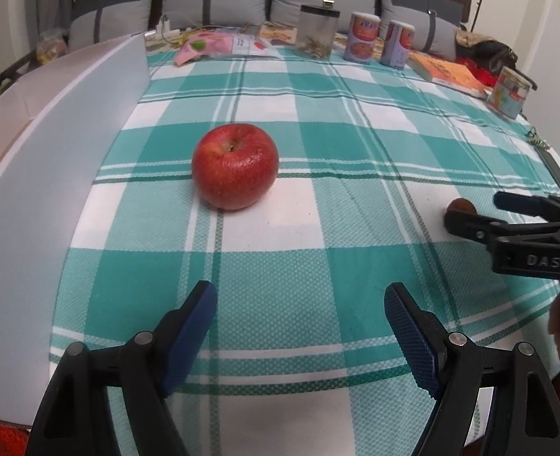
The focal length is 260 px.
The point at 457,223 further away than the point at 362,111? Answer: no
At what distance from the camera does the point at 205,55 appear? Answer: 42.6cm
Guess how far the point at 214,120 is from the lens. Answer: 29.0cm
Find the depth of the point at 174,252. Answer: 18.3cm
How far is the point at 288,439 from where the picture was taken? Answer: 11.3cm
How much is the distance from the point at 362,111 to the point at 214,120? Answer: 20.3cm
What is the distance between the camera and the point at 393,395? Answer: 12.7cm
